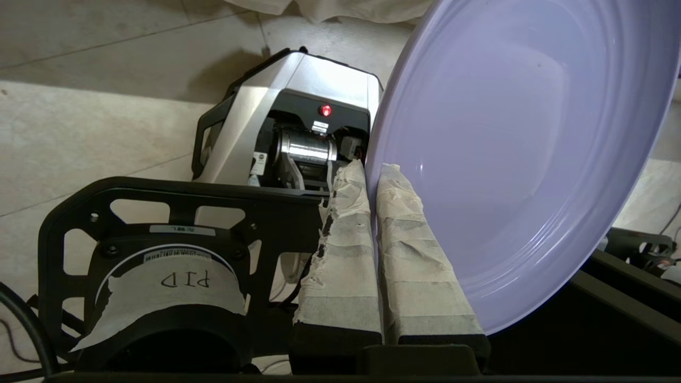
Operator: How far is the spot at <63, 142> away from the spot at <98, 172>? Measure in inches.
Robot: approximately 4.0 in
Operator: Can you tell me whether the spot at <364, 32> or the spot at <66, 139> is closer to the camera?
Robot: the spot at <66, 139>
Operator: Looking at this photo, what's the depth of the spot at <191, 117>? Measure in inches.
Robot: approximately 37.4 in
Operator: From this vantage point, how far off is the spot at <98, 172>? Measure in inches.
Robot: approximately 35.8 in
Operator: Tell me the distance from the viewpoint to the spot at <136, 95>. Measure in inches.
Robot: approximately 34.6 in
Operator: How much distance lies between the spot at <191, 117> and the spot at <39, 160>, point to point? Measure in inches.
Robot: approximately 14.8 in
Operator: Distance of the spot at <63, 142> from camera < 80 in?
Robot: yes
